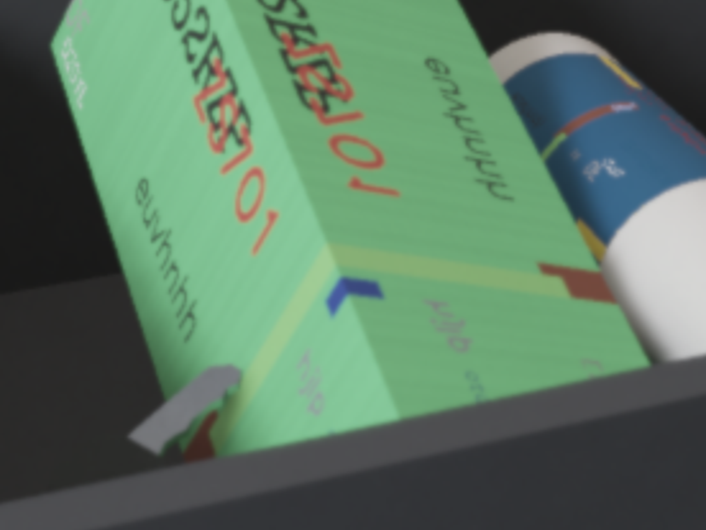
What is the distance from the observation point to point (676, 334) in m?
0.384

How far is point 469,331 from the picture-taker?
0.353 meters

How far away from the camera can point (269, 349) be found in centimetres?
36.6

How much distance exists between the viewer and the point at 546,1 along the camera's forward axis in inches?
22.23

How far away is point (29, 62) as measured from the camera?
0.531 metres

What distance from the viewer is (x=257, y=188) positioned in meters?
0.378
